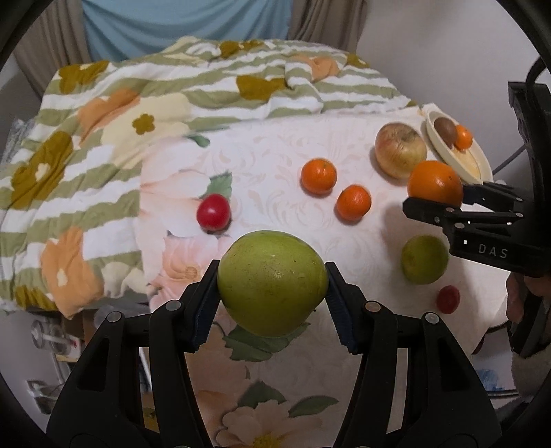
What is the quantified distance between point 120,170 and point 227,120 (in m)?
0.320

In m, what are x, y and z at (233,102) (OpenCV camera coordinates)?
(-0.122, -0.324, 0.569)

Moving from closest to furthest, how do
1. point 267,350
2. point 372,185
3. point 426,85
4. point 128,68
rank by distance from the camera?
point 267,350 < point 372,185 < point 128,68 < point 426,85

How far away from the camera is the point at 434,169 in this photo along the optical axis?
0.140m

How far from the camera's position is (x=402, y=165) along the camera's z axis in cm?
21.2

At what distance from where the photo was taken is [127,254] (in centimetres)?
34.7

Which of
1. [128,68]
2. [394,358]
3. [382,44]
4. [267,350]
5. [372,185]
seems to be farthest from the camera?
[382,44]

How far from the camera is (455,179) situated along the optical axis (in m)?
0.133

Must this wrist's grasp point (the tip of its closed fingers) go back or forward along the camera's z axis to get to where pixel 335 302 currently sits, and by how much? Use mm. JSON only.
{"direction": "back", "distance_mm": 43}

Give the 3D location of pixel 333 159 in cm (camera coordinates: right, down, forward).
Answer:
(7.3, -6.4, 25.0)

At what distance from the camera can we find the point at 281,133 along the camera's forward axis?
0.263 metres

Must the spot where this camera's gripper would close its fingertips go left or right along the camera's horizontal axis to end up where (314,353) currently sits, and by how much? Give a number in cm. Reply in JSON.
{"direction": "right", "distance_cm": 3.4}

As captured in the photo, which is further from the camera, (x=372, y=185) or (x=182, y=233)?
(x=372, y=185)

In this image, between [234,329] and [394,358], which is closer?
[394,358]

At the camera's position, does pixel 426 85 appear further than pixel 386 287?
Yes

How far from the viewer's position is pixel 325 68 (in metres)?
0.738

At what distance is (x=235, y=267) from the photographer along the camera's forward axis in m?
0.090

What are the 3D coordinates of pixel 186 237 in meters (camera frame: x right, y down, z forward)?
(-0.082, 0.025, 0.184)

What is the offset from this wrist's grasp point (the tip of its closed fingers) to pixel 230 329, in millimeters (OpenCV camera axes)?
(-35, 62, 21)

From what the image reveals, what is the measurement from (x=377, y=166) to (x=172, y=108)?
0.546 m

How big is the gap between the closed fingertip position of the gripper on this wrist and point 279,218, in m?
0.079

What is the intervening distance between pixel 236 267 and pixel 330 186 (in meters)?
0.146

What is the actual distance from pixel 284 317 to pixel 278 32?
1617 millimetres

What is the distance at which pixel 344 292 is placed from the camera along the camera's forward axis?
0.282 ft

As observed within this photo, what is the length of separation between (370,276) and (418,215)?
7.7cm

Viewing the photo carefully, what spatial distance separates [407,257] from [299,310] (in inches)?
5.73

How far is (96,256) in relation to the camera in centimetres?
32.9
